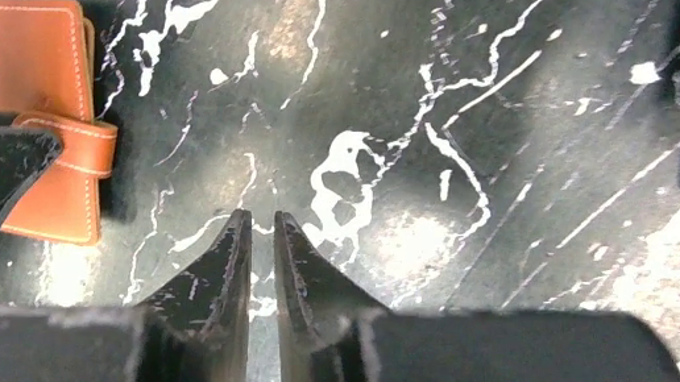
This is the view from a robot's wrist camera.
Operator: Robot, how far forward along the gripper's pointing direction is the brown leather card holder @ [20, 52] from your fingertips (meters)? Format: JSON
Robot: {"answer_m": 0.087}
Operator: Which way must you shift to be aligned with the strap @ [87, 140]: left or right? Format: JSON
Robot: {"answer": "left"}
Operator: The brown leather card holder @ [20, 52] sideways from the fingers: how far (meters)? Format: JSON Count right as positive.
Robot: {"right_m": -0.099}
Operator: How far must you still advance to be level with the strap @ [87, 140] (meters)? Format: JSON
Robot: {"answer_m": 0.061}
